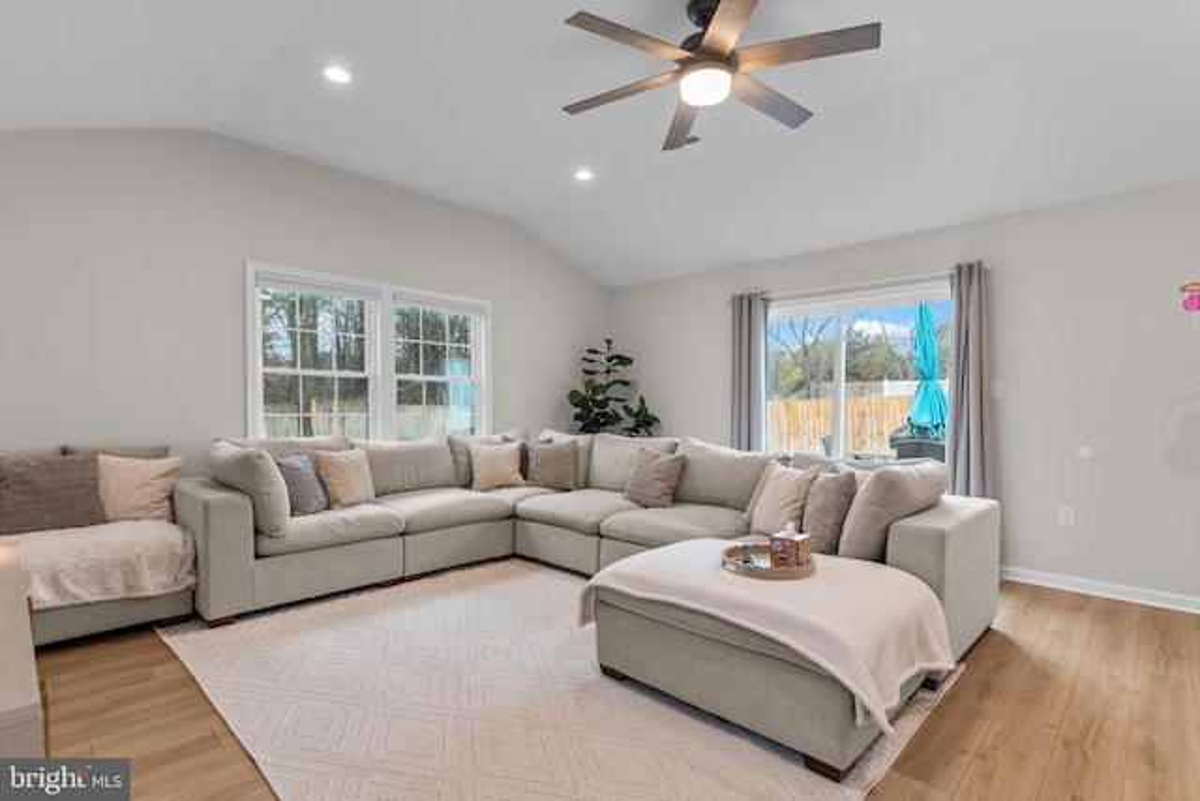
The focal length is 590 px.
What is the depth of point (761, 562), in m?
2.325
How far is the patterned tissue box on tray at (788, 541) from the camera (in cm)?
228.3
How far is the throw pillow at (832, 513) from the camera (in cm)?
279.7
